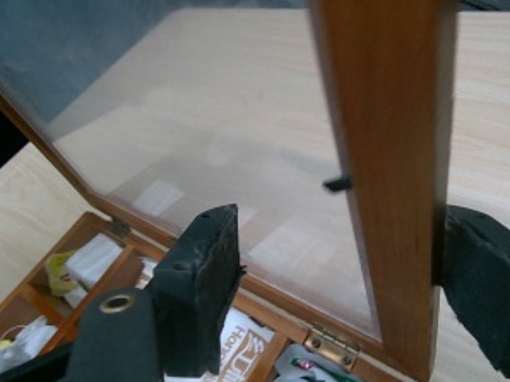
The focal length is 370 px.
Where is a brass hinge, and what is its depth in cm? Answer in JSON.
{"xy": [332, 346], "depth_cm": 16.7}
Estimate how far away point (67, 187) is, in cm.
39.1
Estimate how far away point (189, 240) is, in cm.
8.0
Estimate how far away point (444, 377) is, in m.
0.193
